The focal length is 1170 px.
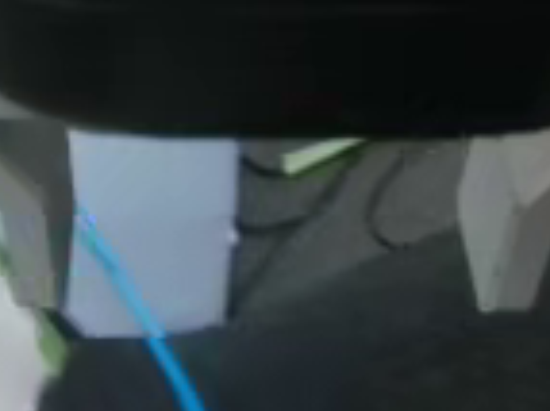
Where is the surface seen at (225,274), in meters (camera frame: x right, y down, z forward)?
(-0.053, 0.073, 1.231)

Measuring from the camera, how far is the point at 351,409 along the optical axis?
0.810 metres

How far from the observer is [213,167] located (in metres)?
1.294

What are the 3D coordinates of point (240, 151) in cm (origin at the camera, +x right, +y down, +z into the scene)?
(-4.1, -6.4, 138.4)

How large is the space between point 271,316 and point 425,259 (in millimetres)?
129

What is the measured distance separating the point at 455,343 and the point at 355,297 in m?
0.104

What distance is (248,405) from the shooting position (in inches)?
33.16

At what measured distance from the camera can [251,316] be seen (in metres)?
0.950

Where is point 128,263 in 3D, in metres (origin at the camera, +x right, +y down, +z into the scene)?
(-0.134, 0.053, 1.063)

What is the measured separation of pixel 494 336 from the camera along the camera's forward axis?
81.2cm

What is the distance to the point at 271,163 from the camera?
1.355m

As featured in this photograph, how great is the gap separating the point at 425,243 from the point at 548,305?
0.149 meters

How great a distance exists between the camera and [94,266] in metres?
1.009

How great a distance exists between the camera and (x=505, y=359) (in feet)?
2.626

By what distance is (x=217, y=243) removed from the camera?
4.058 feet
